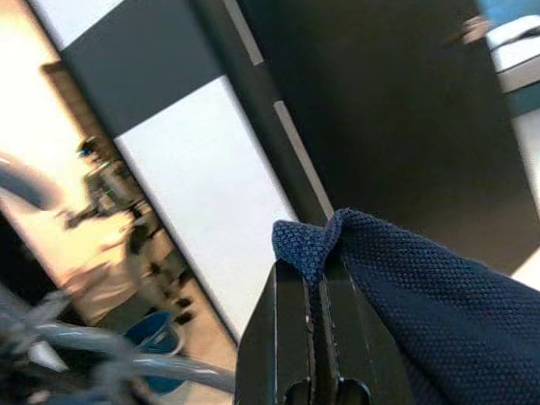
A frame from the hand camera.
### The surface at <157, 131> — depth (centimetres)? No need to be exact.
88 centimetres

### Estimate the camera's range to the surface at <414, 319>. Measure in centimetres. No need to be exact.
9 centimetres

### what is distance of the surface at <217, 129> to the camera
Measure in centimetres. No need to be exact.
84 centimetres

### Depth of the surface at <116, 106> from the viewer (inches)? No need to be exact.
36 inches

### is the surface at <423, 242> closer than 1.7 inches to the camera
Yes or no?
No

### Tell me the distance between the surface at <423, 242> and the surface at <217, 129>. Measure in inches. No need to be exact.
31 inches

